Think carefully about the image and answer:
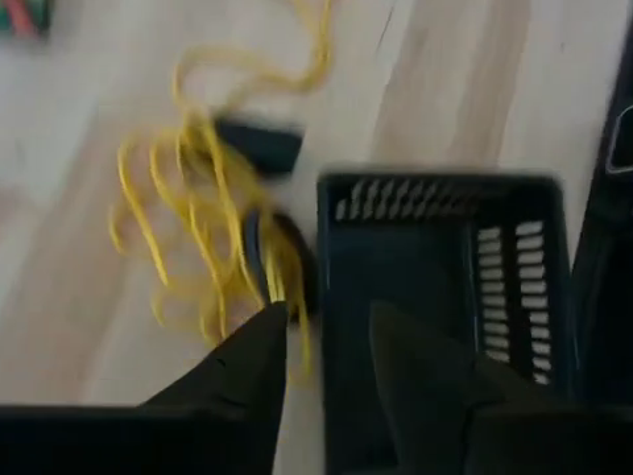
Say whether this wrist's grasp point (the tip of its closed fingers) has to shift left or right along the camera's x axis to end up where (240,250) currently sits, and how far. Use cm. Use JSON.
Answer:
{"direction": "left", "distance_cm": 3.7}

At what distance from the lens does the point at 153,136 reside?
19.8 centimetres

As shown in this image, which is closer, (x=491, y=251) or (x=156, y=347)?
(x=156, y=347)

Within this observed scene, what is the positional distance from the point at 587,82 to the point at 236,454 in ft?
0.98

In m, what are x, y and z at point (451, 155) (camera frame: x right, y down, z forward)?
(0.073, -0.045, 0.237)

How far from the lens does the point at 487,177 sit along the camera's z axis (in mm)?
186

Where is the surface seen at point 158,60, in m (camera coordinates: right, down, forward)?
(-0.076, -0.085, 0.202)

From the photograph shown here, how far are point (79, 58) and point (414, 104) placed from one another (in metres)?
0.17

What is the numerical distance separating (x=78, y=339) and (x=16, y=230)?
5.5cm

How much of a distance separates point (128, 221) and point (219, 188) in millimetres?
45

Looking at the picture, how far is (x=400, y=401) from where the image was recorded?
0.286ft

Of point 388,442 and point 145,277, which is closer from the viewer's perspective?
point 145,277

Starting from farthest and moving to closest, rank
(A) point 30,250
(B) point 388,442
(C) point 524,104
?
(C) point 524,104
(B) point 388,442
(A) point 30,250

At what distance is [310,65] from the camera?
22.1cm

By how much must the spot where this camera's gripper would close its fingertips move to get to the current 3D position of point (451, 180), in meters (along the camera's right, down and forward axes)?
(0.053, -0.044, 0.073)

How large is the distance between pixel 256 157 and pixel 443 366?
140 mm

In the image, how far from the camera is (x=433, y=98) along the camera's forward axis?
23.7 cm

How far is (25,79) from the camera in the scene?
0.608 feet

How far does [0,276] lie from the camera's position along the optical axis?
0.18m

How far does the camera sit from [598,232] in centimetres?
25.2

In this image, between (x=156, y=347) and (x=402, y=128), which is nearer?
(x=156, y=347)

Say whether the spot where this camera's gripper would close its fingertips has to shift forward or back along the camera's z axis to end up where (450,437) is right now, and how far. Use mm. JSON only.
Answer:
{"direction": "back", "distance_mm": 42}

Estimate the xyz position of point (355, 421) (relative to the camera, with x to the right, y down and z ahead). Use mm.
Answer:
(19, 90, 209)

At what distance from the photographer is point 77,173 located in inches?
7.40

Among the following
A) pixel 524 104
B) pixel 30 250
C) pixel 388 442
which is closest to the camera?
pixel 30 250

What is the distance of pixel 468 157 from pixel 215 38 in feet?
0.48

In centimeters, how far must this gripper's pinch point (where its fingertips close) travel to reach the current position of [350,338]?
10.8
